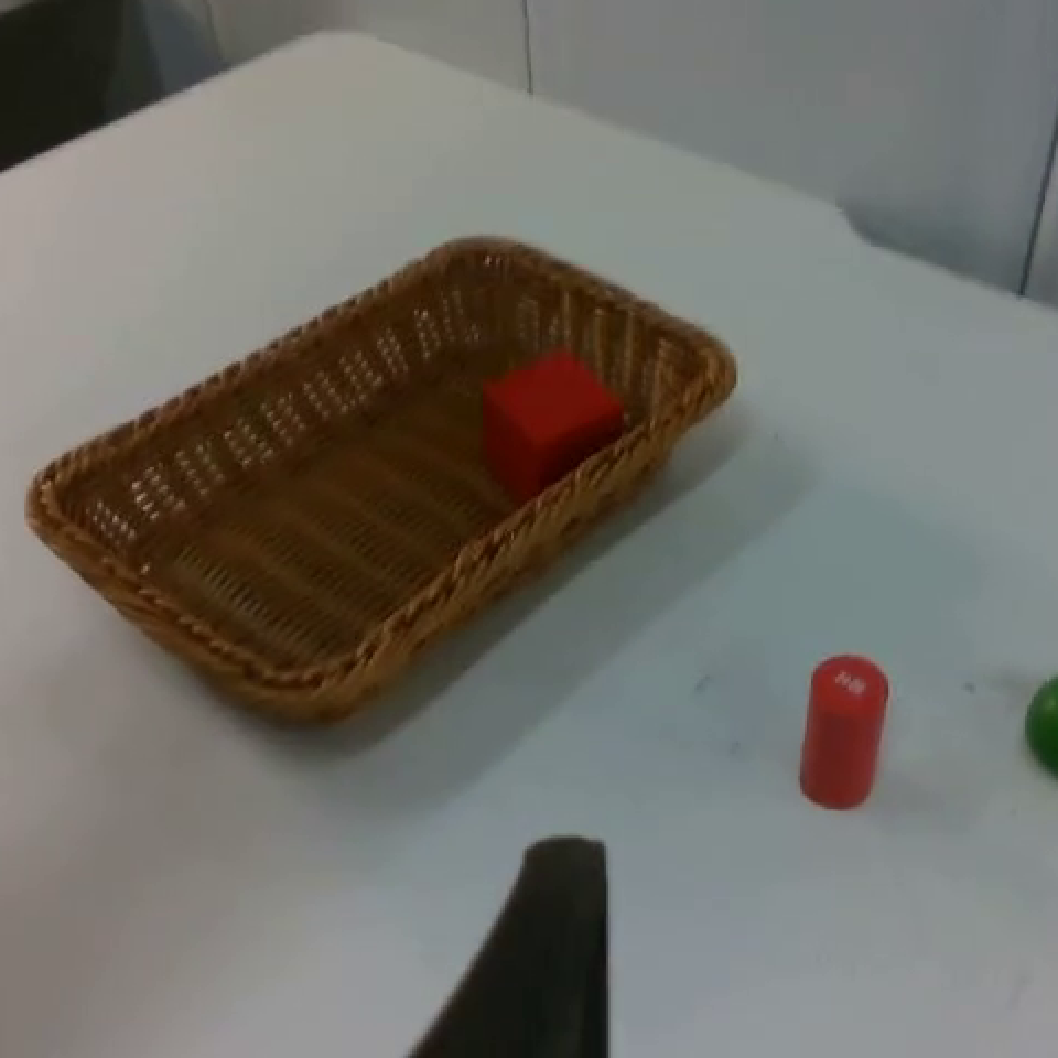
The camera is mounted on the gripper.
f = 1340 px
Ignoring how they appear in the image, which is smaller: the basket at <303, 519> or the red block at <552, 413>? red block
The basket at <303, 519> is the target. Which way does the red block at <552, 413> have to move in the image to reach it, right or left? left
